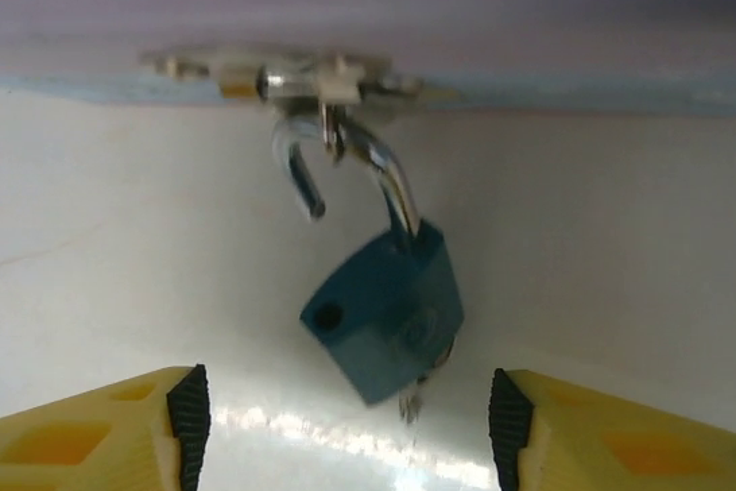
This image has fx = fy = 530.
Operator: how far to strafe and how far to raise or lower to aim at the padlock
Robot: Right 0.5 centimeters, then up 2.2 centimeters.
